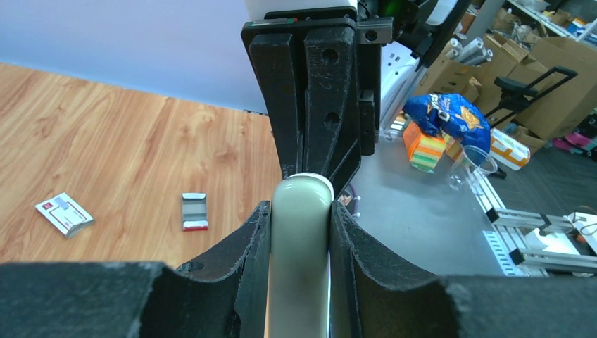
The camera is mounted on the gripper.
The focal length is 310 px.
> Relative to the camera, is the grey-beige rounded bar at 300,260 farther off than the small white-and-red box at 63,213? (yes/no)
No.
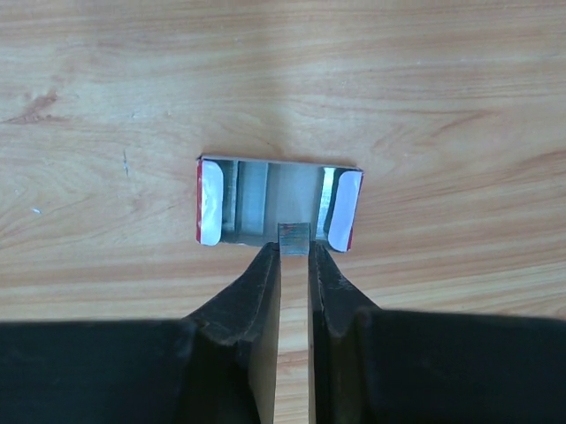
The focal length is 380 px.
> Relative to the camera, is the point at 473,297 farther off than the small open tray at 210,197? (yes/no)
Yes.
